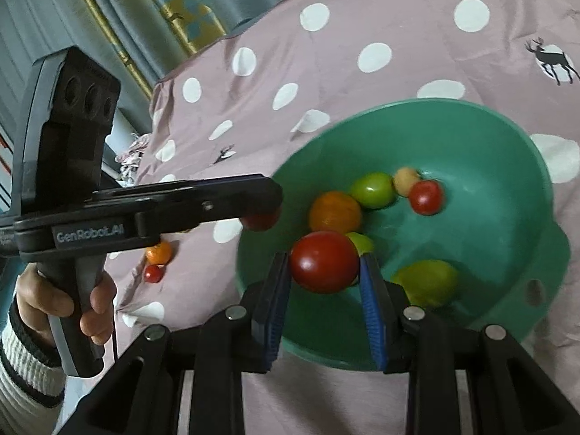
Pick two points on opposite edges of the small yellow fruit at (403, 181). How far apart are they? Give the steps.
Real span ~ 2.7 cm
Edge pixels: (396, 191), (414, 168)
Apparent span = sqrt((414 - 396)**2 + (191 - 168)**2) = 29 px
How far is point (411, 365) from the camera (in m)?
0.063
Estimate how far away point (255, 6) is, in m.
0.846
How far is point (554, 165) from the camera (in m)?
0.191
